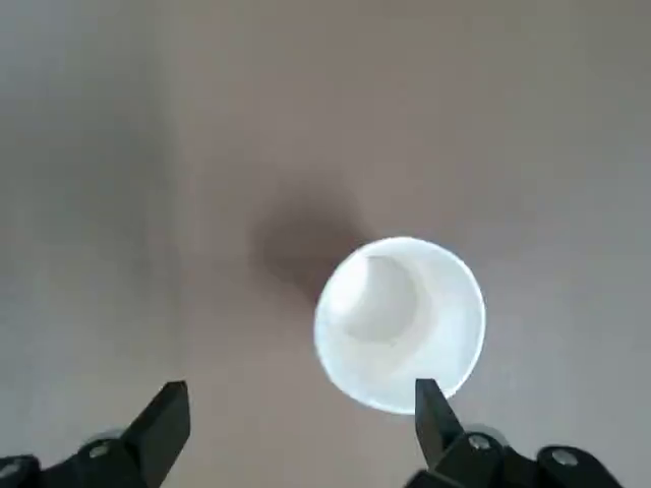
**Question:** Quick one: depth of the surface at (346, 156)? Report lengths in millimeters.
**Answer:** The camera is 246mm from the surface at (346, 156).

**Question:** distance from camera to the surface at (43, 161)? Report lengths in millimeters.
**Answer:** It's about 239mm away.

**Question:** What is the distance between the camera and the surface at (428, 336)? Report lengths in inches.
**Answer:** The surface at (428, 336) sits about 8.7in away.

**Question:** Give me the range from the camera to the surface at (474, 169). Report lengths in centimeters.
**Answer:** I'd estimate 24.8cm.

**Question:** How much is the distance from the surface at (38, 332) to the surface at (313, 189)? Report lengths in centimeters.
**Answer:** ~19.0cm

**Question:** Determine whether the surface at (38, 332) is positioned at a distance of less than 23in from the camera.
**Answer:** Yes

